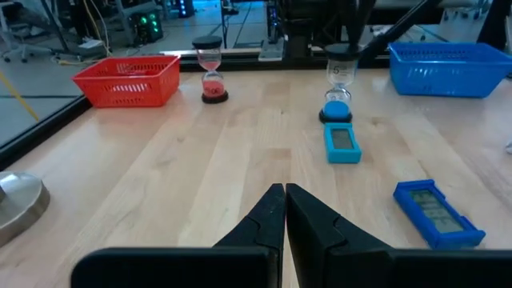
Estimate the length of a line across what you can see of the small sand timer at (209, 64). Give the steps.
Actual size ≈ 10.3 cm
Endpoints: (206, 36), (213, 103)
Size in the image = √((213 − 206)² + (103 − 36)²) = 67 px
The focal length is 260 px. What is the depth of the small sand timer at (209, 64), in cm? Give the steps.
Distance = focal length × actual size / size in the image = 260 × 10.3 / 67 = 40.0 cm
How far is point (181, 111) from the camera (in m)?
0.42
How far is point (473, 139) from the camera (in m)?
0.31
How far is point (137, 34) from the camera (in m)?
3.75
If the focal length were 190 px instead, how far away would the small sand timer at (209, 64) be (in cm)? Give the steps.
Distance = focal length × actual size / size in the image = 190 × 10.3 / 67 = 29.2 cm
